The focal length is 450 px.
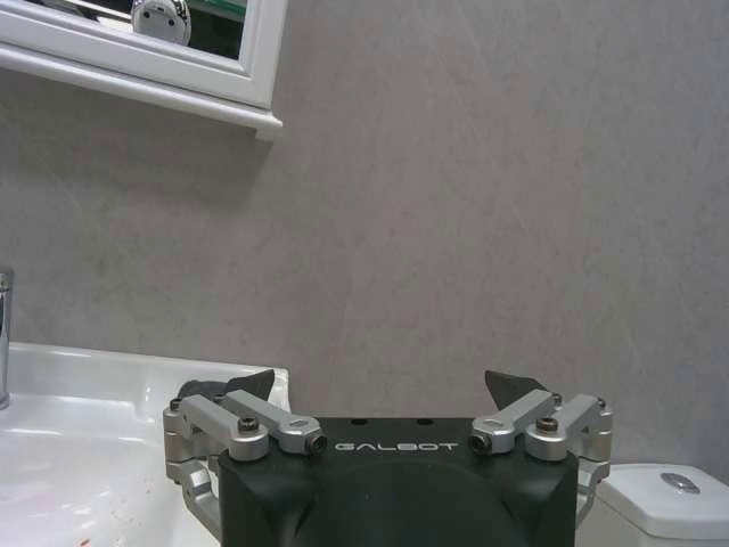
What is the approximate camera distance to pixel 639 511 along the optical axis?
832mm

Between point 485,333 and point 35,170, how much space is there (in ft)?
2.575

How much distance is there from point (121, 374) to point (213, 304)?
16.9 centimetres

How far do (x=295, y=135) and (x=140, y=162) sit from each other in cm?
23.6

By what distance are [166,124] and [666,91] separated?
958mm

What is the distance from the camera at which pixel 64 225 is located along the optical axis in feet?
2.098

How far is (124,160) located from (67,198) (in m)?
0.097

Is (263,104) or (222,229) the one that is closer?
(263,104)

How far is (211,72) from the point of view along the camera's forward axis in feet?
1.815

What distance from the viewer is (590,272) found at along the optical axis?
0.904m

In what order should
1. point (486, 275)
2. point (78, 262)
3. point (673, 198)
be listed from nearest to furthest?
point (78, 262)
point (486, 275)
point (673, 198)

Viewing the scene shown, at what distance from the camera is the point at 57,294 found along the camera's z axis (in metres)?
0.651

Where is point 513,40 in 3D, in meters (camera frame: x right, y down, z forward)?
(0.279, -0.420, 0.786)

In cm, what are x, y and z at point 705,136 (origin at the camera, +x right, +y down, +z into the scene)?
(74.7, -29.7, 93.7)

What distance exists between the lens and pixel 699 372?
3.373 ft

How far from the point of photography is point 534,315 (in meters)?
0.881

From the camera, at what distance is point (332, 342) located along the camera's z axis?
77.8cm

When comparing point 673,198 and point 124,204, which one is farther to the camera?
point 673,198

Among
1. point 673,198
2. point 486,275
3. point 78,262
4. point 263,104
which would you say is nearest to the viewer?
point 263,104

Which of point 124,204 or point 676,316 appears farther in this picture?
point 676,316

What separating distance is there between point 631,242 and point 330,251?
64.5 cm

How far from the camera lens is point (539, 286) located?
87.4cm

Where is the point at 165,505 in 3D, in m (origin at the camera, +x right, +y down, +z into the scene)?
(-0.217, 0.262, 0.498)
